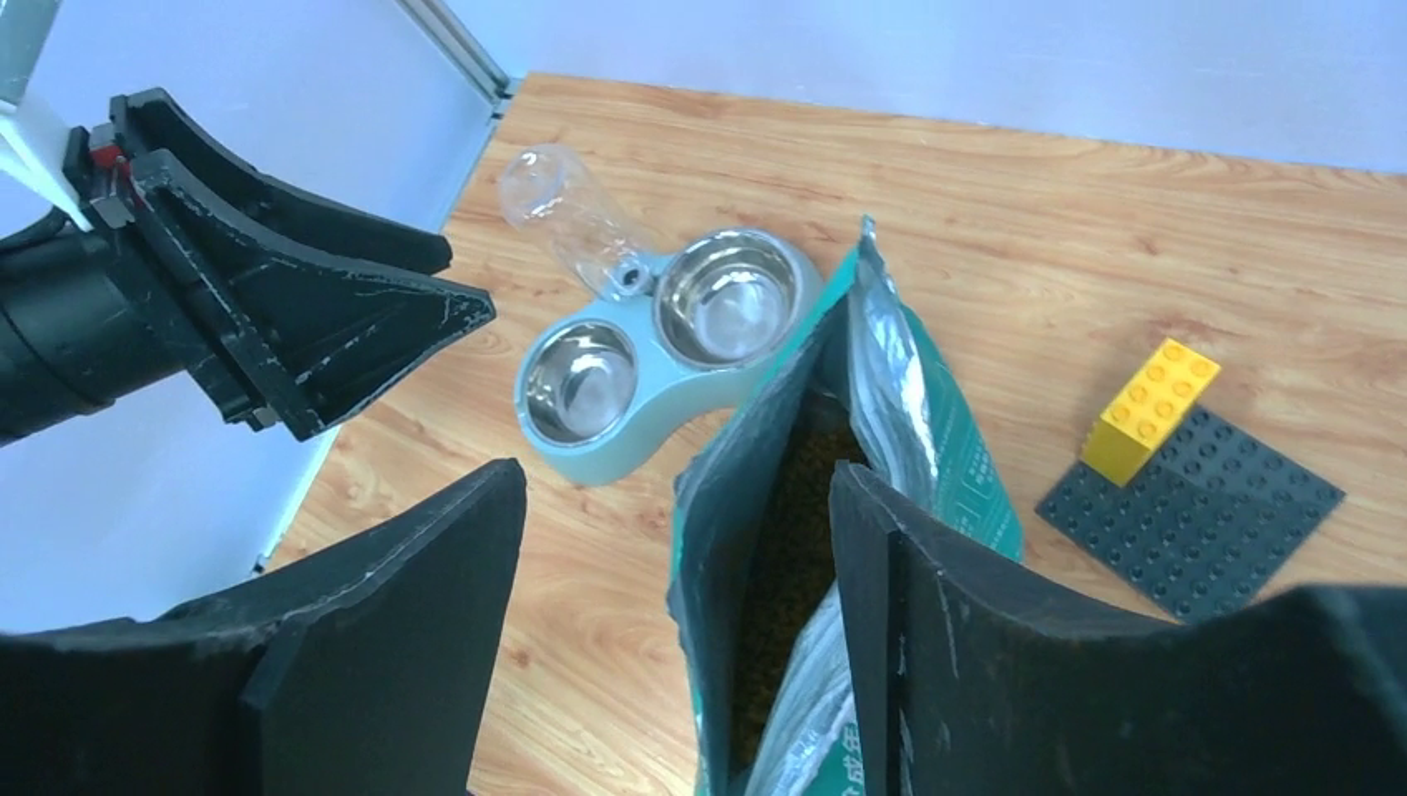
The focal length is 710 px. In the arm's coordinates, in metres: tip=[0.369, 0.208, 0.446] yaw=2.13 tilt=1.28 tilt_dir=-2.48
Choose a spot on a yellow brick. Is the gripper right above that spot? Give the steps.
Yellow brick: at (1135, 423)
Where the gripper would land: (896, 623)
Gap right in the image ≈ 0.159 m
Gap up in the image ≈ 0.098 m
Image right, in the arm's axes = (cos(yaw), sin(yaw)) = (cos(2.13), sin(2.13)) = (-0.531, 0.848)
Image up, in the arm's axes = (-sin(yaw), cos(yaw)) = (-0.848, -0.531)
Move = gap right · image right + gap up · image up = 0.159 · (-0.531, 0.848) + 0.098 · (-0.848, -0.531) = (-0.168, 0.083) m
Goal = tip + move = (0.369, 0.208) + (-0.168, 0.083) = (0.201, 0.291) m
Distance to move = √((-0.168)² + 0.083²) = 0.187 m
Lined up (within 0.02 m)? 0.187 ≥ 0.02, so no
